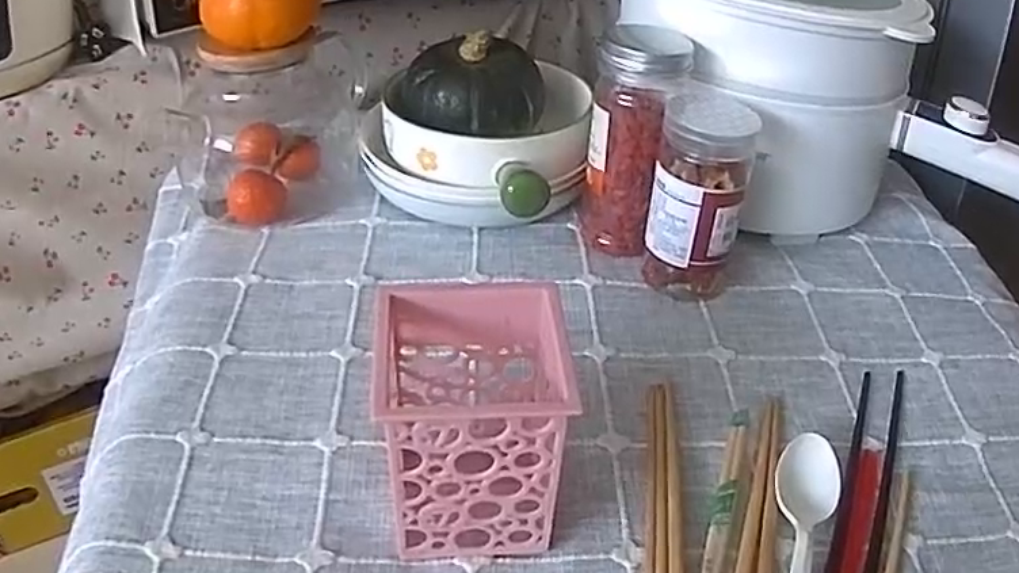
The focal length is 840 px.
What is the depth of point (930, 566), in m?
0.35
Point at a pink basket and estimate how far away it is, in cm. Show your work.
Pixel: (473, 367)
Edges: (471, 284), (482, 553)
Size in the image = √((482 - 471)² + (553 - 284)²) = 269 px
True size ≈ 11.5 cm
Distance from the camera = focal length × true size / size in the image = 840 × 11.5 / 269 = 35.9 cm
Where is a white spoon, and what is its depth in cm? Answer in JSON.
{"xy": [812, 484], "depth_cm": 38.6}
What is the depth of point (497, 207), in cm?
52.6
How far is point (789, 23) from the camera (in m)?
0.44
